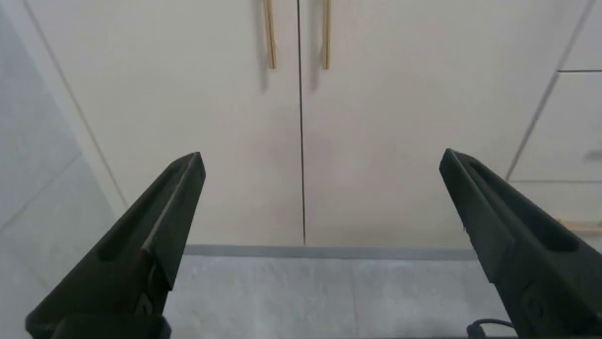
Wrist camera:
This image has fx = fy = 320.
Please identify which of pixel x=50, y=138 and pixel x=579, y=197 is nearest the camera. Pixel x=50, y=138.
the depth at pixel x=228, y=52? 47.9 cm.
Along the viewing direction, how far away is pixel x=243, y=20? 45.2 cm.
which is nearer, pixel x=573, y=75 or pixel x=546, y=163 Pixel x=573, y=75.
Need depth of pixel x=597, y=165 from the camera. 59.2 cm.
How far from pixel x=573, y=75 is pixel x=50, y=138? 86.1 cm.
